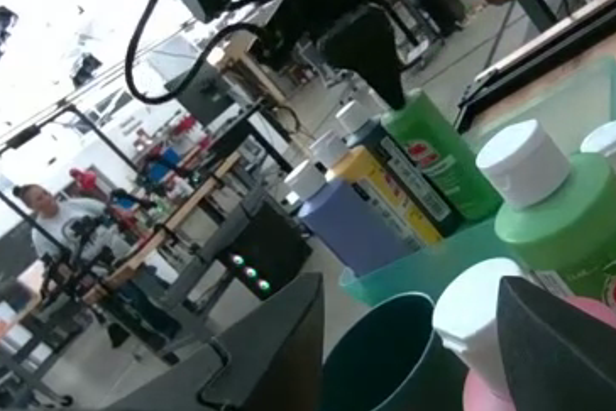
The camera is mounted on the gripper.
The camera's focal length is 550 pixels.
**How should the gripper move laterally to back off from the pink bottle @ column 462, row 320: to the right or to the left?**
left

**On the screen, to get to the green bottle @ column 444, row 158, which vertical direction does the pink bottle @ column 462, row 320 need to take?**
up

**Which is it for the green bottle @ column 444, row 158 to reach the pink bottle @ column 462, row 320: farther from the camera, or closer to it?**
closer

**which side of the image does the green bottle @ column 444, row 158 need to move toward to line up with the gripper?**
left

